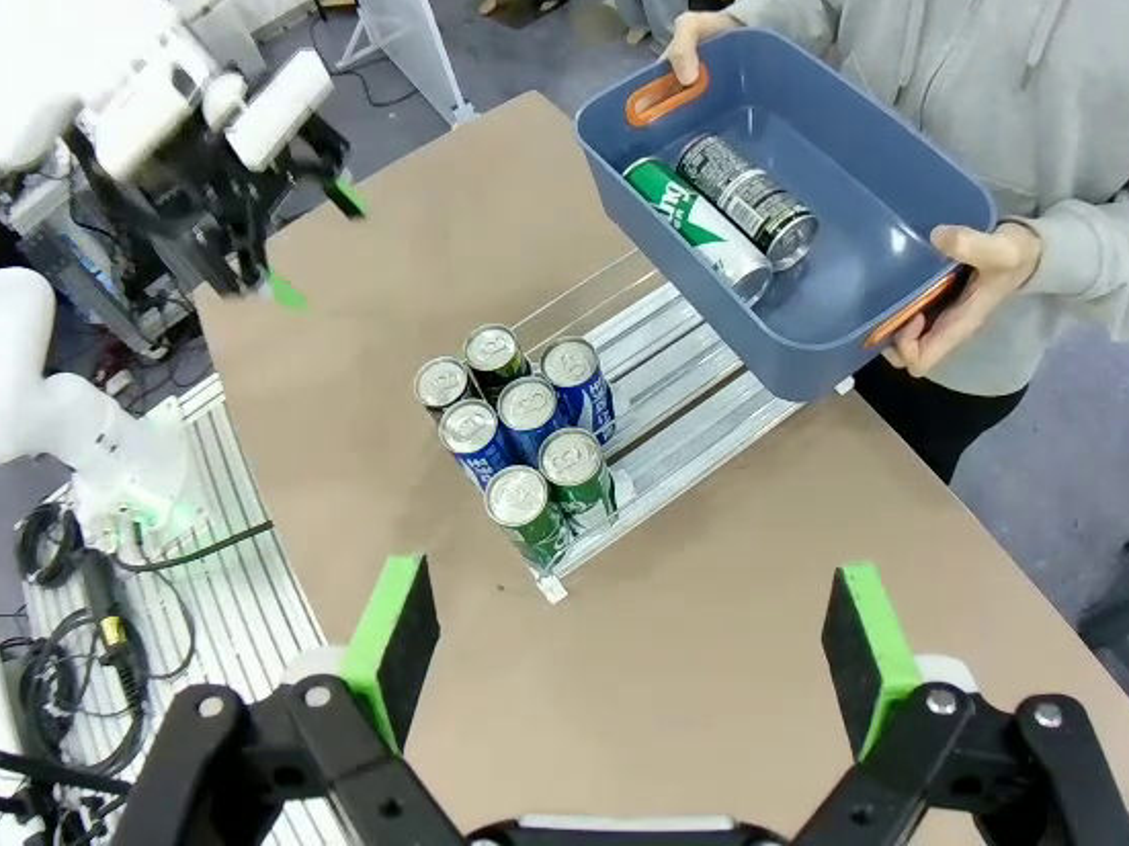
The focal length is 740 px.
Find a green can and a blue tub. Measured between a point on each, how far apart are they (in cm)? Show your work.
Green can: pixel (521, 506), depth ≈ 57.8 cm
Blue tub: pixel (880, 189), depth ≈ 53.5 cm
Gap in the image plane ≈ 37.4 cm
Depth gap = 57.8 - 53.5 = 4.3 cm
Total distance = sqrt(gap in the image plane^2 + depth gap^2) = sqrt(37.4^2 + 4.3^2) = 37.6 cm
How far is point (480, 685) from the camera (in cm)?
64.0
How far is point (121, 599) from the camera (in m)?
0.85
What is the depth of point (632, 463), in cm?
73.2
